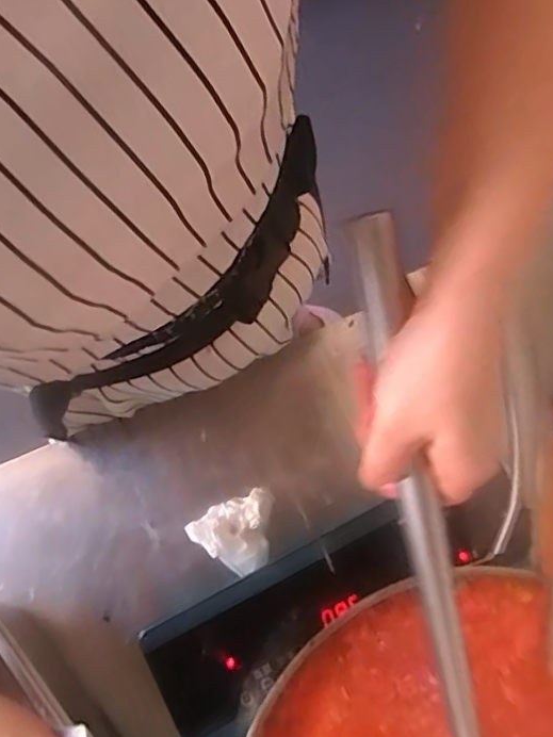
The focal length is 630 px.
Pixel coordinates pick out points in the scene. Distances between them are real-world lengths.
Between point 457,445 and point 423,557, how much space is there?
0.261 ft

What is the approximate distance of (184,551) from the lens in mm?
587

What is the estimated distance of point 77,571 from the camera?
563mm

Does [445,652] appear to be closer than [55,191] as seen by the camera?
No

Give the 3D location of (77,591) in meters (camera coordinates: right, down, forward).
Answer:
(-0.183, 0.205, 0.555)

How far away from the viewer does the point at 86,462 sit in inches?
23.35

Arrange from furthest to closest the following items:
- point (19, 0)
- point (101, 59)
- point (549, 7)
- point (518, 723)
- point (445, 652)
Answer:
point (518, 723), point (445, 652), point (549, 7), point (101, 59), point (19, 0)

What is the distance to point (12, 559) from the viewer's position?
569mm

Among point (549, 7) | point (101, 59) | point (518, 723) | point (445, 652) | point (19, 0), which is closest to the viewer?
point (19, 0)

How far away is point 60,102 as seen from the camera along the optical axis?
0.201m

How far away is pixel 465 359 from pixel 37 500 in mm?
476

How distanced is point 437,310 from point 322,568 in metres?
0.490

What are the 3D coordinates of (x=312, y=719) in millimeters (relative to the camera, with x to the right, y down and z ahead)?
(24, 235, 412)

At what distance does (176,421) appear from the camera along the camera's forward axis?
609 millimetres

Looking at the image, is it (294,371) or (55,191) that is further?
(294,371)

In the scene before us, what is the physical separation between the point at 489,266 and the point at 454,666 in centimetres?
21.9

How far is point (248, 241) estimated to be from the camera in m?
0.352

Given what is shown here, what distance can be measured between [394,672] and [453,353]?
27.4cm

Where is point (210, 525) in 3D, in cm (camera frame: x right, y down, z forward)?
(-6.0, 14.2, 55.7)

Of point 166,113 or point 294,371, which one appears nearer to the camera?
point 166,113

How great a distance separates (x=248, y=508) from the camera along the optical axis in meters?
0.566

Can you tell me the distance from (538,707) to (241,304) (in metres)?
0.338

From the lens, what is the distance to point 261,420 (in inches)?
23.98
